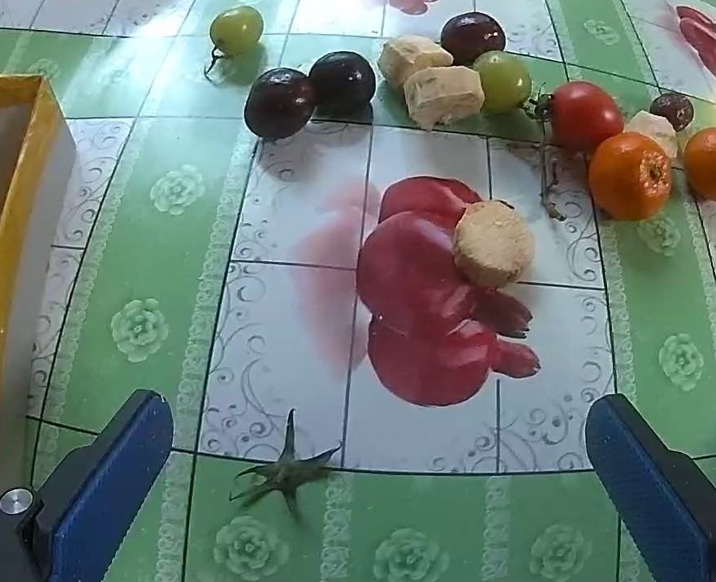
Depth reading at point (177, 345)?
approximately 163mm
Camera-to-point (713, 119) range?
approximately 222mm
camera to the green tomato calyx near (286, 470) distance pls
approximately 149mm
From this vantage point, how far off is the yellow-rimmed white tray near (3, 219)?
approximately 132mm
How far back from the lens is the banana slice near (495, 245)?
approximately 167mm
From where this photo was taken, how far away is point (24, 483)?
approximately 137mm
